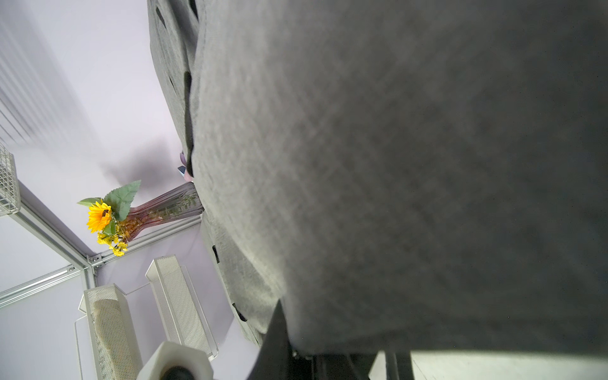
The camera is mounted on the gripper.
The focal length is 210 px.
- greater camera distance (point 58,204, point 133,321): point 133,321
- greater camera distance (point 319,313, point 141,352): point 141,352
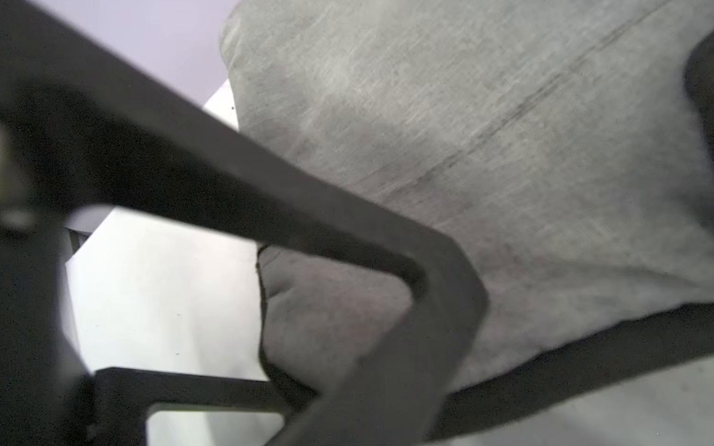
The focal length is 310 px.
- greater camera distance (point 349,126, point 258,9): point 258,9
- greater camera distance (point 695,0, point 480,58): point 480,58
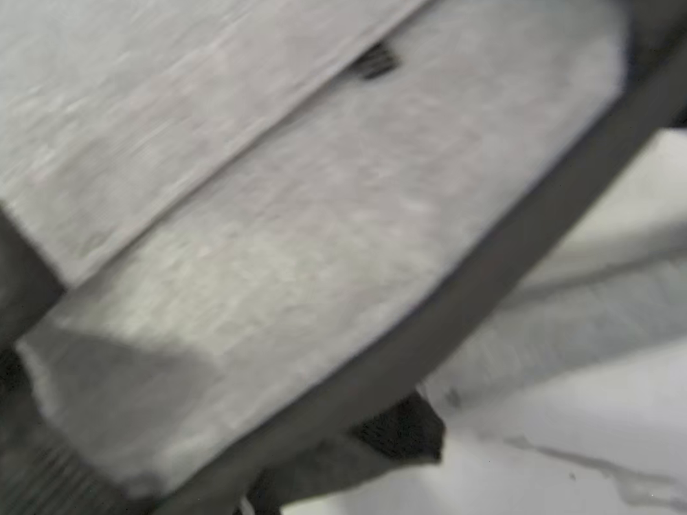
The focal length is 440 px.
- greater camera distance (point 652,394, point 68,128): point 652,394
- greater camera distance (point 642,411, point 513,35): point 642,411
